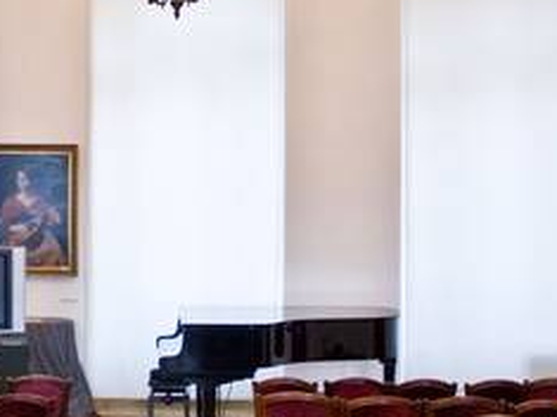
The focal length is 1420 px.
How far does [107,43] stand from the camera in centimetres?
1533

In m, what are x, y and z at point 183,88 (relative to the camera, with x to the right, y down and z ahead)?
(-1.04, -1.31, 15.48)

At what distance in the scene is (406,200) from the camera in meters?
15.3

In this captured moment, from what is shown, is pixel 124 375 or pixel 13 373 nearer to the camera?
pixel 13 373

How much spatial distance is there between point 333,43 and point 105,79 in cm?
249

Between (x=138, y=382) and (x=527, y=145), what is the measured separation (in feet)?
16.0

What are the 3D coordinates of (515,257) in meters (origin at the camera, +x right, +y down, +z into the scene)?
(2.49, 0.51, 15.48)

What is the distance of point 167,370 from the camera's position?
11769mm

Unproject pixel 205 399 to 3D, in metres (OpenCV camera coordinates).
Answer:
(-0.63, 1.63, 12.19)

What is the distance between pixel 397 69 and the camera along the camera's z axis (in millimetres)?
15099

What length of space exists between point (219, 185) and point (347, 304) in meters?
1.88

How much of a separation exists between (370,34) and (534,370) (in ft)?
13.0

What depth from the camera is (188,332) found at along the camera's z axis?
11658 millimetres

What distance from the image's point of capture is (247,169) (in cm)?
1552

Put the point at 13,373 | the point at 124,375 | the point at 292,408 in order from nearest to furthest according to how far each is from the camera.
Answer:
the point at 292,408, the point at 13,373, the point at 124,375

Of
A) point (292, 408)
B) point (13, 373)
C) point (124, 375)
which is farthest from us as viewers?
point (124, 375)

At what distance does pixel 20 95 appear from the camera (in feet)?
48.9

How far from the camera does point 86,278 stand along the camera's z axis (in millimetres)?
14989

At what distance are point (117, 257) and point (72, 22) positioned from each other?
2590 mm

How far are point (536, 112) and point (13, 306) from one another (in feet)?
19.8

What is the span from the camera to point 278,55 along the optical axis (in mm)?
15307

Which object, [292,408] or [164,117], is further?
[164,117]
